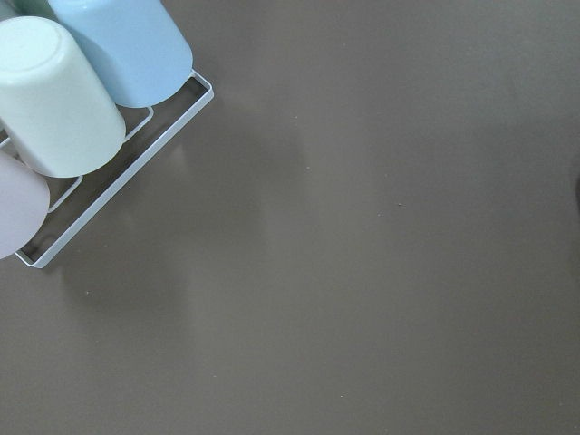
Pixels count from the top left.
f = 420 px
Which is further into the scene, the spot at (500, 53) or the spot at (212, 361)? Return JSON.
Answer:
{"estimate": "spot at (500, 53)"}
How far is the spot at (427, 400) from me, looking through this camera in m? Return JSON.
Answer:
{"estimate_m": 0.344}
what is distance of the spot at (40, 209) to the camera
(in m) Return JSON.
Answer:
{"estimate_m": 0.286}
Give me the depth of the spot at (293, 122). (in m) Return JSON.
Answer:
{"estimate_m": 0.404}
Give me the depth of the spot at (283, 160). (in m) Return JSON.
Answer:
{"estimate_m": 0.394}
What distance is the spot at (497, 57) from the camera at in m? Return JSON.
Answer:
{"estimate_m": 0.426}
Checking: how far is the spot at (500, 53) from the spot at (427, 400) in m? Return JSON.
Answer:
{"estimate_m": 0.343}
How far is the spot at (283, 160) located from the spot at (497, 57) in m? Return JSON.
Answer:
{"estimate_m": 0.245}
